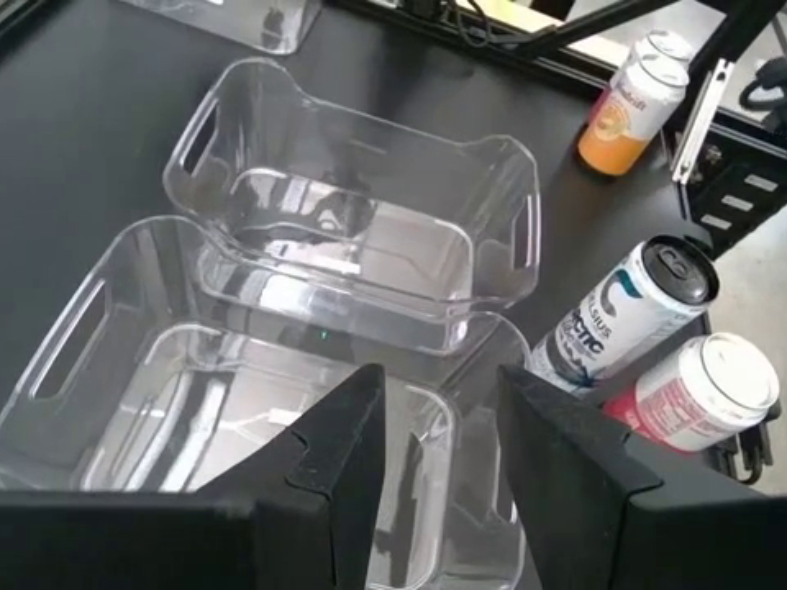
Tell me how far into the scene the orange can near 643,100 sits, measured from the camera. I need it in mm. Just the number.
546
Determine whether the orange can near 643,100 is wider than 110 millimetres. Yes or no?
No.
